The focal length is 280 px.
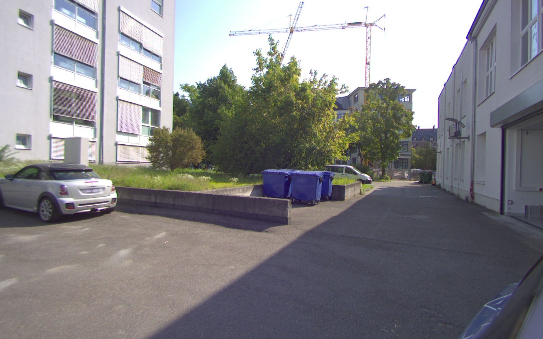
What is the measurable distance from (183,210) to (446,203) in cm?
1172

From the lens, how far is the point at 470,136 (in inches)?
592

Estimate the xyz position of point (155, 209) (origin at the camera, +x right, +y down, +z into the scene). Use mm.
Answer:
(-3246, 1208, 8080)

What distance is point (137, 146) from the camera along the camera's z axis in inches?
853

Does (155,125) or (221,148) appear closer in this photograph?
(221,148)

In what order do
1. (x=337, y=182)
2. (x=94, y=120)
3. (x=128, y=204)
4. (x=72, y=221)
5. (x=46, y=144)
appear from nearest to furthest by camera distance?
(x=72, y=221) < (x=128, y=204) < (x=337, y=182) < (x=46, y=144) < (x=94, y=120)

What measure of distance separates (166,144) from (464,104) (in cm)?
1899

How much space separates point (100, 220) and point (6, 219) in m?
2.16

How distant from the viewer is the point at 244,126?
17.0 m

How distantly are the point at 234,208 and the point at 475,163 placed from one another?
13.4 m

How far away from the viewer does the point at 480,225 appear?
7914mm

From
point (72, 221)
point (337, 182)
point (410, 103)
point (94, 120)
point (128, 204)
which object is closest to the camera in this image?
point (72, 221)

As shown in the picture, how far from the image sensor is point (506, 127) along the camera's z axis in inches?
410

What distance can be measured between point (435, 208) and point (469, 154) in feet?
21.2

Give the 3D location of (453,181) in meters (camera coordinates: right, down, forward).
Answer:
(13.06, 1.02, 19.75)

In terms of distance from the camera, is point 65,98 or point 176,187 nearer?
point 176,187

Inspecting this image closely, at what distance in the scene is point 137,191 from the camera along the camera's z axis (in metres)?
9.00

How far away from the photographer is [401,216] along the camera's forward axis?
9234 mm

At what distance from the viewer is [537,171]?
1000 cm

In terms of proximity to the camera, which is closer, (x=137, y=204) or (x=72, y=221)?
(x=72, y=221)

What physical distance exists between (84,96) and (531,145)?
23.8 meters

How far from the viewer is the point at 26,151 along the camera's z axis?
14643 millimetres

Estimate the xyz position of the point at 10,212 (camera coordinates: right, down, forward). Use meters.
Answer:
(-6.85, 1.18, 7.46)
